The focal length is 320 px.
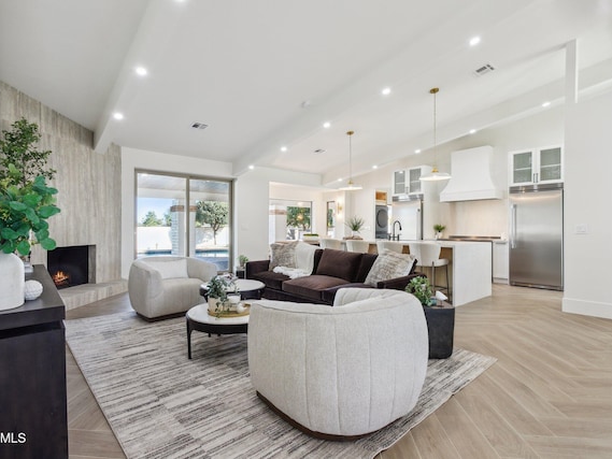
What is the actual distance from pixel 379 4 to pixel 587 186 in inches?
149

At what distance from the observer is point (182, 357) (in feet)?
9.46

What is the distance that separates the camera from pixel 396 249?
5503 mm

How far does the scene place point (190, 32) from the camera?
3.39 meters

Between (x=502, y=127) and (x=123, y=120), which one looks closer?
(x=123, y=120)

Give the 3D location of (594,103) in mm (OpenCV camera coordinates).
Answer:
(3906, -1709, 4579)

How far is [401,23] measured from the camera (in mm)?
3595

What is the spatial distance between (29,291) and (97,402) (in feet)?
4.08

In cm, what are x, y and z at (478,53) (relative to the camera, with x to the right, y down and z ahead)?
(236, -242, 456)

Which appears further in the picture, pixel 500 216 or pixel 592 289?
pixel 500 216

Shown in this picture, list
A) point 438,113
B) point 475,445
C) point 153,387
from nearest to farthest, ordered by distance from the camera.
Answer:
point 475,445, point 153,387, point 438,113

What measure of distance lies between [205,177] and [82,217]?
288 cm

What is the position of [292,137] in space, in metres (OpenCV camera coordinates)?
(-0.26, -1.66, 5.83)

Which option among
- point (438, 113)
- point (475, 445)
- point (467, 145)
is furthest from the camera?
point (467, 145)

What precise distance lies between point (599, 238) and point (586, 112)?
1.73 metres

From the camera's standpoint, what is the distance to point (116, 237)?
580 centimetres

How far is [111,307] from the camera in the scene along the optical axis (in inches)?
177

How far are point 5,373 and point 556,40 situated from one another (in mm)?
6452

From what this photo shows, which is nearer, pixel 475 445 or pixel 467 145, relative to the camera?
pixel 475 445

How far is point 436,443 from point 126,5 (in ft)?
13.4

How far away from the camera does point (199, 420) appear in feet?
6.45

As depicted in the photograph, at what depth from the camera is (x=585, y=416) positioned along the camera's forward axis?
214 centimetres

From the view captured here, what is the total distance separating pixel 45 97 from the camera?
429 centimetres
